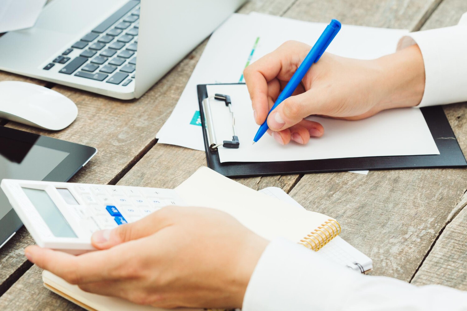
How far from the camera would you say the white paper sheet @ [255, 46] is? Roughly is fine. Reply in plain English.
Somewhere near 79 cm.
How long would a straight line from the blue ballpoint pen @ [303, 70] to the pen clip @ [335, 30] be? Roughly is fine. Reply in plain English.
Around 5 cm.
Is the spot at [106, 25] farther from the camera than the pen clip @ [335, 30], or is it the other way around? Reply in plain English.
The spot at [106, 25] is deeper.
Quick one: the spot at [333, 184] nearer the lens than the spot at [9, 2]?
yes
